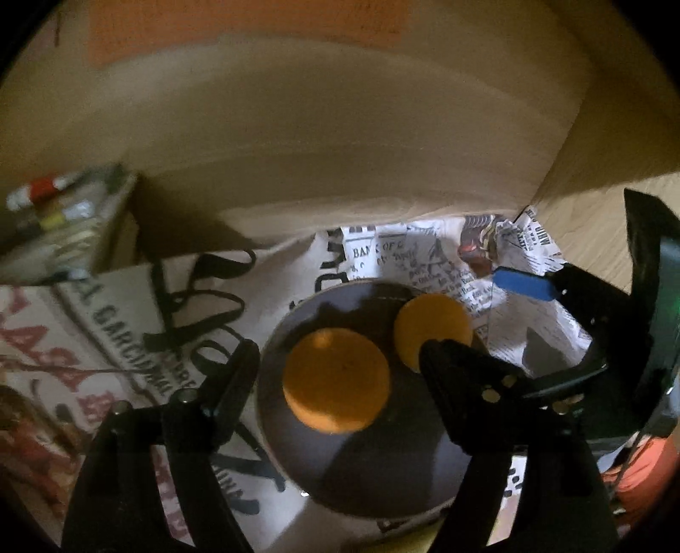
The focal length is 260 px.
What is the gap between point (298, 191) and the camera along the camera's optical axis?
0.205 meters

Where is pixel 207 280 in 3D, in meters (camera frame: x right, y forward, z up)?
(-0.071, 0.128, -0.003)

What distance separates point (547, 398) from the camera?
0.081 m

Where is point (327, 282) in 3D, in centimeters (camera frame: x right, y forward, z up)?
(-1.1, 24.0, -0.8)

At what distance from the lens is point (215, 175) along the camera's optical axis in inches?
6.51

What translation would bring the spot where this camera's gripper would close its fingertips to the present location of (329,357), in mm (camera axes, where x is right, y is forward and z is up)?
(-6, 9, -11)

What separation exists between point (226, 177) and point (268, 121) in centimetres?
5.2

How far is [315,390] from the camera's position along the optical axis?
0.430 ft

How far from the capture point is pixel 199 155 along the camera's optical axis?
5.81 inches

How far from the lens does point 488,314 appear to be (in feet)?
0.845

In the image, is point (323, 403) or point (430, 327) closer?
point (323, 403)

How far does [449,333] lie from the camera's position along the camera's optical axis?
17.3cm

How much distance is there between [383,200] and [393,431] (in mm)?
204

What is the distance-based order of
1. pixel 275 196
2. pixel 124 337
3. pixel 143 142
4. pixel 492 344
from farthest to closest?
pixel 492 344, pixel 275 196, pixel 143 142, pixel 124 337

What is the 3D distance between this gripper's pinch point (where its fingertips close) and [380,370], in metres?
0.037

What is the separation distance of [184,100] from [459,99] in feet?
0.695

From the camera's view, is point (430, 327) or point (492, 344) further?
point (492, 344)

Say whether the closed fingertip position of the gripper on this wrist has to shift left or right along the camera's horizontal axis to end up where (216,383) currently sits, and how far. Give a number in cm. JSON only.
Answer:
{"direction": "left", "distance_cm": 4.2}

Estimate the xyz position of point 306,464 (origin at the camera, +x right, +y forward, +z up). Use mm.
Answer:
(-22, 133, -121)

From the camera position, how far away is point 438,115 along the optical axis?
0.182 metres

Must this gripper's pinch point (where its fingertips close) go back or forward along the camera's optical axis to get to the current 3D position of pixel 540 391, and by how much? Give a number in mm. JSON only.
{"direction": "back", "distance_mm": 45}

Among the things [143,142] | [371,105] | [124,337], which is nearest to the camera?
[124,337]

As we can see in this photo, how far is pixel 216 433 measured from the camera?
62mm

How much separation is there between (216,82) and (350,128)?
102 millimetres

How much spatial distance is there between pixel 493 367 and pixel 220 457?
179 millimetres

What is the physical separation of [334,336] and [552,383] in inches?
4.91

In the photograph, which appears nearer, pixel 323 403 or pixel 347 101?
pixel 323 403
